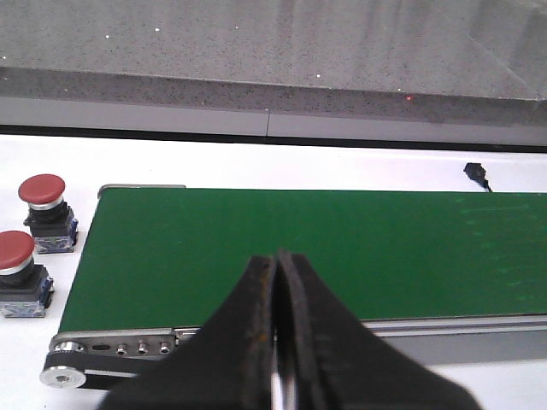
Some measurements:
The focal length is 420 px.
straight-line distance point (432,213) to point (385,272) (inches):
4
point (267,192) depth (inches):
16
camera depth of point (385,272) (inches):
14
